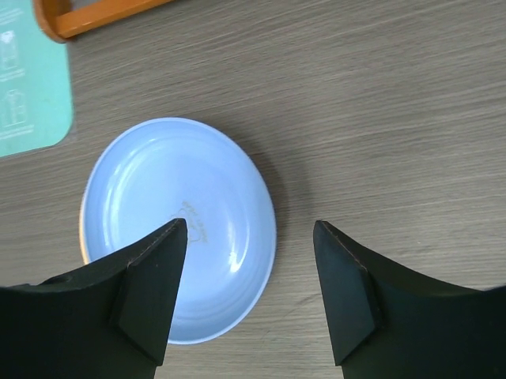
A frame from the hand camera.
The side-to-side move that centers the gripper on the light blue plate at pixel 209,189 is 1.5in left.
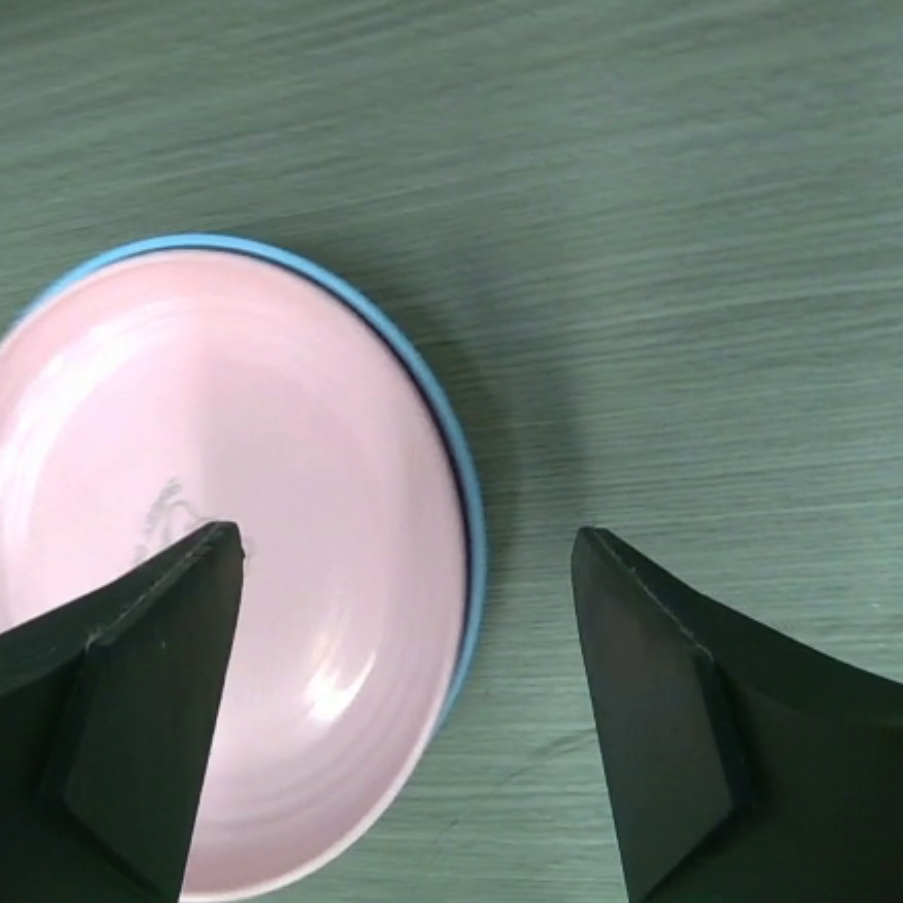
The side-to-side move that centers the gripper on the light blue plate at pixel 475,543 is 0.7in right.
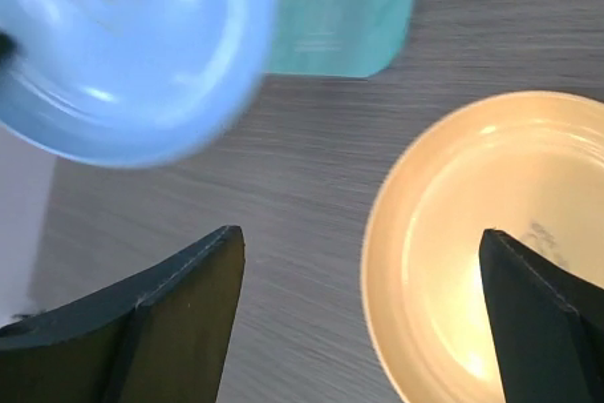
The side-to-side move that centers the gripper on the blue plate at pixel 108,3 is 5.7in left.
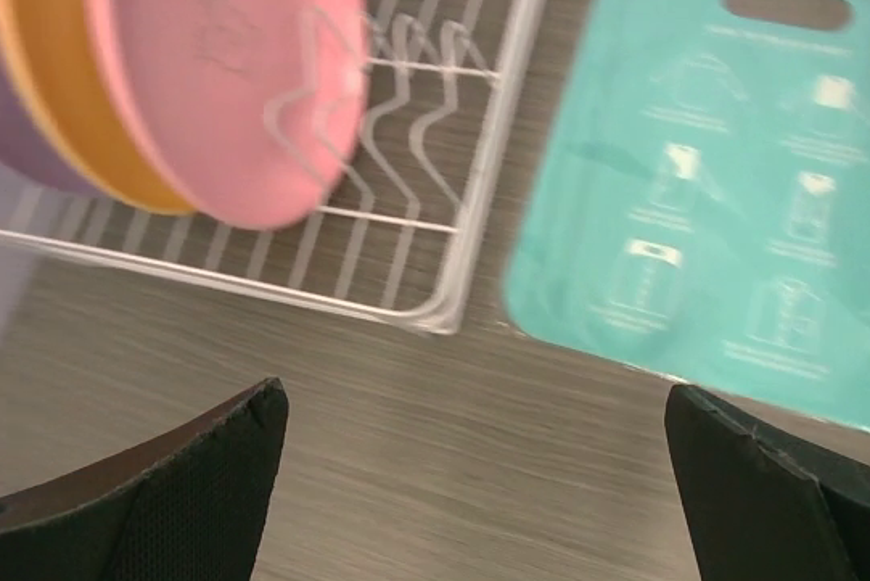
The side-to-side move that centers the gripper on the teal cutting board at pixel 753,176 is 6.4in right.
